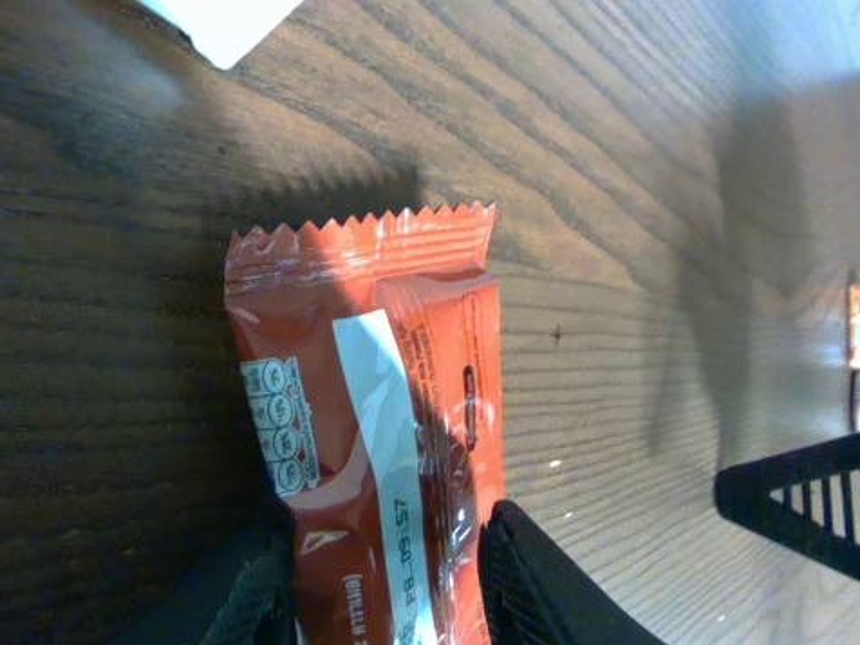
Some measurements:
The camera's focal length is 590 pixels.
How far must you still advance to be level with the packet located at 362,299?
0.5 inches.
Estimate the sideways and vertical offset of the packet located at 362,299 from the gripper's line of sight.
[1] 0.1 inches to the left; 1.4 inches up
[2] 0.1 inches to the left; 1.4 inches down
1
